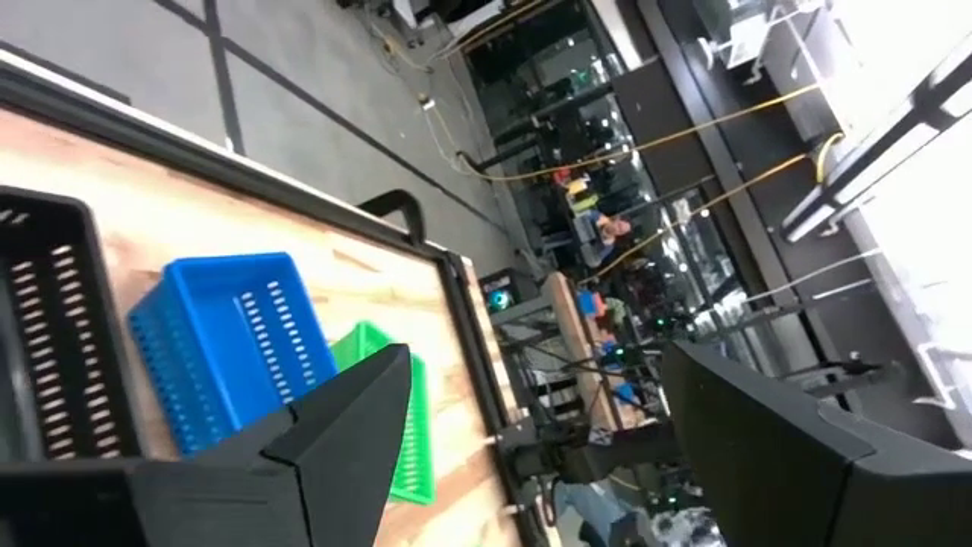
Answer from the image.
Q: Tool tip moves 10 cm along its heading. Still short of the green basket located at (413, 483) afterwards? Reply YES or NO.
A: YES
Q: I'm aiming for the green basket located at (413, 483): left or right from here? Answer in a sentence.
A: In this image, the green basket located at (413, 483) sits on the gripper's left.
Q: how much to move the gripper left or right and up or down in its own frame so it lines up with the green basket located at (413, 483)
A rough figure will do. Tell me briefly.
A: You'd move 8 cm to the left and 29 cm down.
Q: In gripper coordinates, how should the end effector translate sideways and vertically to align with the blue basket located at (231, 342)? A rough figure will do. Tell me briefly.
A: Move 21 cm to the left and 12 cm down.
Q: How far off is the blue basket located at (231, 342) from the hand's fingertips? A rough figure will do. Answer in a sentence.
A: The blue basket located at (231, 342) is located 35 cm from the end effector's fingertips.
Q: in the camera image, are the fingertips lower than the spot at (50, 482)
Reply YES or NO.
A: NO.
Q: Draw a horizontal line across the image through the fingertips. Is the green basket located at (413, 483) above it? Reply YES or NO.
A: NO.
